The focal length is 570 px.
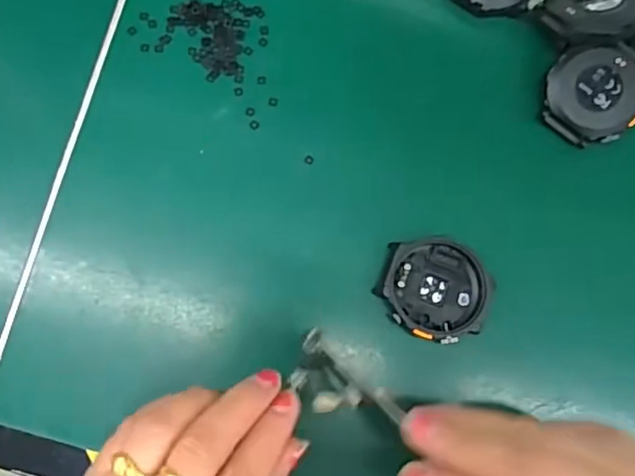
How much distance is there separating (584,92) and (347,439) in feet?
0.69

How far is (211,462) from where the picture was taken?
7.73 inches

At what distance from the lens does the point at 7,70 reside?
287 mm

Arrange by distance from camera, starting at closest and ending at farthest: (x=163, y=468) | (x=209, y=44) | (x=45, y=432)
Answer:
(x=163, y=468) → (x=45, y=432) → (x=209, y=44)

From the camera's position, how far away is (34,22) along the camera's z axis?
29.4cm

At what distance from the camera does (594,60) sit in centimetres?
30.8

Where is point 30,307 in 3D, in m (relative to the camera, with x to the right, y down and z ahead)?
(-0.141, 0.034, 0.265)

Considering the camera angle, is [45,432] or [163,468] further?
[45,432]

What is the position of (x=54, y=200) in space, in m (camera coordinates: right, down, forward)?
(-0.133, -0.019, 0.276)

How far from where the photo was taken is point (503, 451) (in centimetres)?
21.8

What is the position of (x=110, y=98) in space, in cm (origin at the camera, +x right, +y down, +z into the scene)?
(-10.9, -7.3, 29.0)

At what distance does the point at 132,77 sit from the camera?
11.57 inches

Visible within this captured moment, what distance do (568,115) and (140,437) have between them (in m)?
0.26

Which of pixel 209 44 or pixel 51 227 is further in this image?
pixel 209 44

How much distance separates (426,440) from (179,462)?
0.10 metres

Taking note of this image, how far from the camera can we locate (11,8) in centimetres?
29.4

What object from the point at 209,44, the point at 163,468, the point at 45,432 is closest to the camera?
the point at 163,468

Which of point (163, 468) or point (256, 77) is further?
point (256, 77)

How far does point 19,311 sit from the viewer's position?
26.4cm

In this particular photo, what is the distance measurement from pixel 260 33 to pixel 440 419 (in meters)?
0.21

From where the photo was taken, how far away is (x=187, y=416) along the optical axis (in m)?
0.20

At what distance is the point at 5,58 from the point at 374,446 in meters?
0.27

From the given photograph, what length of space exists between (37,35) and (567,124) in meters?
0.28
